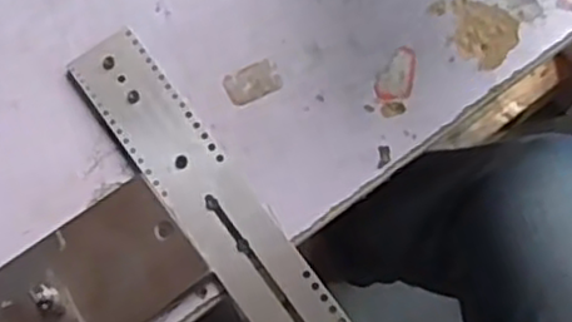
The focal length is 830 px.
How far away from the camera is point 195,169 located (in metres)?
0.528

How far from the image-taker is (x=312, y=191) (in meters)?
0.531

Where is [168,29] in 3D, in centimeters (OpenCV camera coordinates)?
(-8.0, -8.7, 56.6)

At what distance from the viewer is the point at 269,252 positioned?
513mm

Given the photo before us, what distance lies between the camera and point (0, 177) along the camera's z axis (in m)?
0.531

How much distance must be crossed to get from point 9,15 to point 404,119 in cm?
27.6

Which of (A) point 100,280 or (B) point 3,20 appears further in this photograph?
(B) point 3,20

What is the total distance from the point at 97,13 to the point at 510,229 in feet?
1.089

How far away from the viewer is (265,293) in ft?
1.653

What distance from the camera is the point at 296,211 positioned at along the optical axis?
52.6cm

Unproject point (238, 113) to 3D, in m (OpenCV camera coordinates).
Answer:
(-0.032, -0.030, 0.547)

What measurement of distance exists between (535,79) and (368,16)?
68.3 cm

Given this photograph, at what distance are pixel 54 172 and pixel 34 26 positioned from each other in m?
0.105

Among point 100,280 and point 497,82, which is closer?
point 100,280

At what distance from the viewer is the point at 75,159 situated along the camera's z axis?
537mm

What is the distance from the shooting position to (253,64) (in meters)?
0.559

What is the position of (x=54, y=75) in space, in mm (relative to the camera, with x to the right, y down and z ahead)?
(-155, -56, 554)

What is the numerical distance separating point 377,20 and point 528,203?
0.573 ft

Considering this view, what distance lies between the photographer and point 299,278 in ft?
1.666

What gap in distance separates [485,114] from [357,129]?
662mm
